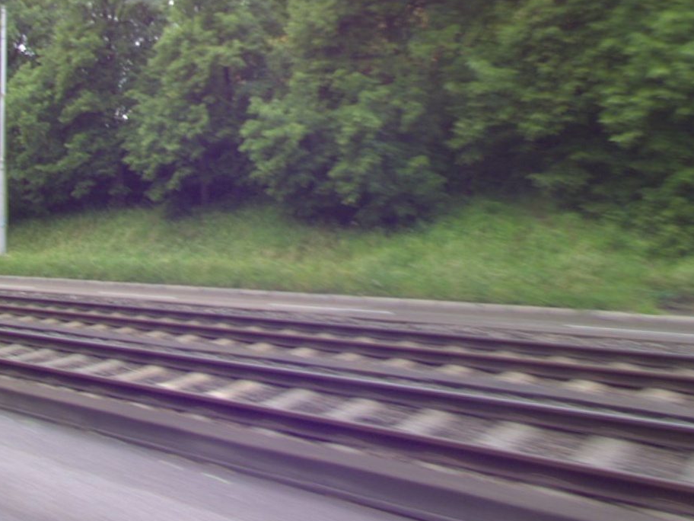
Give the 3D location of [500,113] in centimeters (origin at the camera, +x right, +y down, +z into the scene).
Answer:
(415, -398, 2215)

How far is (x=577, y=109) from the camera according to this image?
21.4 metres

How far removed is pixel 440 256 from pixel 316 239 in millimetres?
4438

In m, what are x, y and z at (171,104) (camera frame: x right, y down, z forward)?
(-6.60, -5.72, 27.87)

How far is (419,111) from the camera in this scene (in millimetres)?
23056

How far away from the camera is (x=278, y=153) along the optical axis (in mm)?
23629

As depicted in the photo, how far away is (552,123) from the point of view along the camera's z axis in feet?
68.7

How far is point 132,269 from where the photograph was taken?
24.8m

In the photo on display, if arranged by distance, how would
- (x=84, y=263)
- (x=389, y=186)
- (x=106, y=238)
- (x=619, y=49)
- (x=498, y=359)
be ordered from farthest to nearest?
(x=106, y=238)
(x=84, y=263)
(x=389, y=186)
(x=619, y=49)
(x=498, y=359)

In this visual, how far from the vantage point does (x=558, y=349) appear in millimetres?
9797

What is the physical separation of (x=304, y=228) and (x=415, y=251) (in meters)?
4.76

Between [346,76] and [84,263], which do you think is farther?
[84,263]

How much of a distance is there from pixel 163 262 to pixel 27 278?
6496mm

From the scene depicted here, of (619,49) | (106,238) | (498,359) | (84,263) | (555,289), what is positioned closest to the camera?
(498,359)

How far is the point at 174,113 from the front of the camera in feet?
88.0

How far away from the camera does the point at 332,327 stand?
40.3 feet

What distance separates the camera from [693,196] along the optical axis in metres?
19.9

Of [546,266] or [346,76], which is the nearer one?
[546,266]

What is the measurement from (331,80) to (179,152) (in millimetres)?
6077

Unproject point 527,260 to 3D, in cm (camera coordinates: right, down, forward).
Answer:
(443, -3, 2034)

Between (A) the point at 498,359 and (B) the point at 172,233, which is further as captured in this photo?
(B) the point at 172,233

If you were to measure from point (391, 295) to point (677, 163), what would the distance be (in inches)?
285

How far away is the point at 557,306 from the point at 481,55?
8.66m
